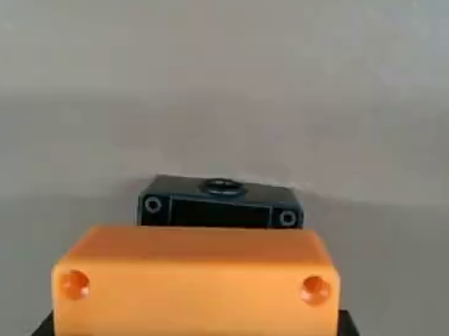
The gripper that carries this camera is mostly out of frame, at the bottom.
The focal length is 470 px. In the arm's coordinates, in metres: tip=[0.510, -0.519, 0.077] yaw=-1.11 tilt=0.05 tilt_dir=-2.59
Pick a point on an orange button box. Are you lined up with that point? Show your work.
Orange button box: pixel (195, 326)
Going straight down, the gripper lands at: (202, 321)
Error right in the image ~ 0.000 m
Error up in the image ~ 0.012 m
Image right, in the arm's axes = (cos(yaw), sin(yaw)) = (cos(-1.11), sin(-1.11)) = (0.445, -0.896)
Image up, in the arm's axes = (-sin(yaw), cos(yaw)) = (0.896, 0.445)
Move = error right * image right + error up * image up = 0.000 * (0.445, -0.896) + 0.012 * (0.896, 0.445) = (0.011, 0.005) m
Target = tip + move = (0.510, -0.519) + (0.011, 0.005) = (0.521, -0.514) m
Length of the move = sqrt(0.011**2 + 0.005**2) = 0.012 m
Lined up (within 0.02 m)? 0.012 < 0.02, so yes
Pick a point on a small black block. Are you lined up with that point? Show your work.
Small black block: pixel (220, 203)
Going straight down, the gripper lands at: (202, 321)
Error right in the image ~ 0.005 m
Error up in the image ~ 0.028 m
Image right, in the arm's axes = (cos(yaw), sin(yaw)) = (cos(-1.11), sin(-1.11)) = (0.445, -0.896)
Image up, in the arm's axes = (-sin(yaw), cos(yaw)) = (0.896, 0.445)
Move = error right * image right + error up * image up = 0.005 * (0.445, -0.896) + 0.028 * (0.896, 0.445) = (0.027, 0.008) m
Target = tip + move = (0.510, -0.519) + (0.027, 0.008) = (0.537, -0.511) m
Length of the move = sqrt(0.027**2 + 0.008**2) = 0.028 m
Lined up (within 0.02 m)? 0.028 >= 0.02, so no
